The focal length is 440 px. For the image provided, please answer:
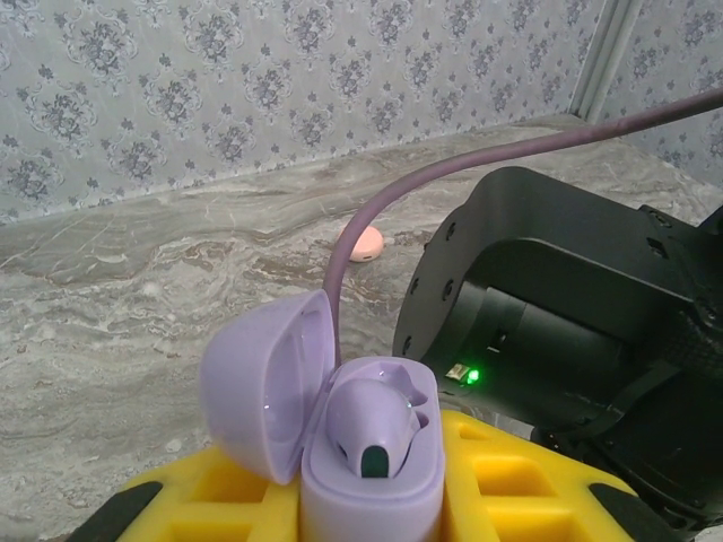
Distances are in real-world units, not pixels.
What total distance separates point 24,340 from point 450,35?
62.8 cm

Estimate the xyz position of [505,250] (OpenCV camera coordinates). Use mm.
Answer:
(36, -5, 110)

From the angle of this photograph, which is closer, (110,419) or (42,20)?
(110,419)

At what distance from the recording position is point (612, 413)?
12.8 cm

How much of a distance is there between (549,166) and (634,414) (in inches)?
22.63

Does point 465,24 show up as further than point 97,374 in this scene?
Yes

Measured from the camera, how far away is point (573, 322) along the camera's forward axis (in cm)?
11.6

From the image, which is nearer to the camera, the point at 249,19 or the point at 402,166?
the point at 249,19

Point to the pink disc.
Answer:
(363, 243)

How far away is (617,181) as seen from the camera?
2.018 feet

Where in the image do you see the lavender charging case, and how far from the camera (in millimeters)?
[367,480], 56 millimeters

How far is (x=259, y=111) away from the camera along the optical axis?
0.567 m

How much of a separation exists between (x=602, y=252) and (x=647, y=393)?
0.147 feet

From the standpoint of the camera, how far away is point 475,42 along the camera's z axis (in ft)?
2.150

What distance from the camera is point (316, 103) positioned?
59.7 centimetres

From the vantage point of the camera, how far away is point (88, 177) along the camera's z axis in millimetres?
520

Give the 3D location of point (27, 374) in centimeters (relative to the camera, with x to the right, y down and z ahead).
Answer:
(-26.4, 8.2, 34.9)

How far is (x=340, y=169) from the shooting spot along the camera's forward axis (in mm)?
608

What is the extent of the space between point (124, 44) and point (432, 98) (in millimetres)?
420
